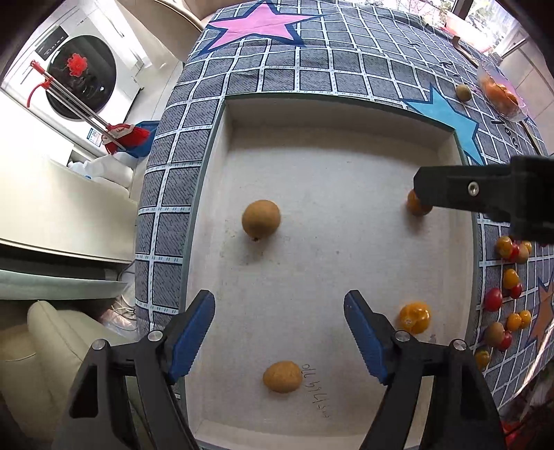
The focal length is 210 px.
| farther object (the orange tomato at pixel x=415, y=317 | the shallow beige box at pixel x=222, y=145) | shallow beige box |
| depth of the dark brown fruit at pixel x=417, y=206 (mm) | 134 |
| the tan round fruit at pixel x=260, y=219 range from camera (mm) | 137 |
| point x=367, y=175 depth (from camera) (mm) | 155 |
| the dark brown fruit at pixel x=417, y=206 distance from the orange tomato at pixel x=415, y=317 (mm) | 80 |
| point x=281, y=223 depth value (mm) | 154 |
| point x=193, y=309 depth (from camera) (mm) | 88 |
